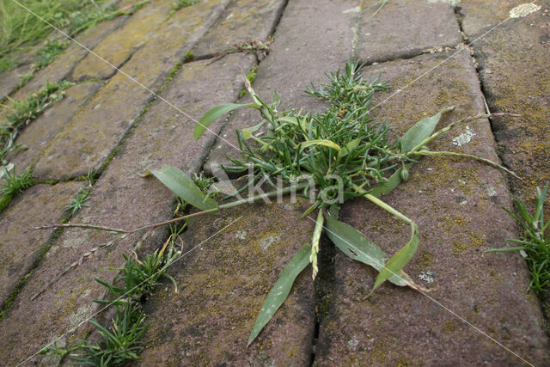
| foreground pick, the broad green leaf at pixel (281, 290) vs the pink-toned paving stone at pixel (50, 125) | The broad green leaf. |
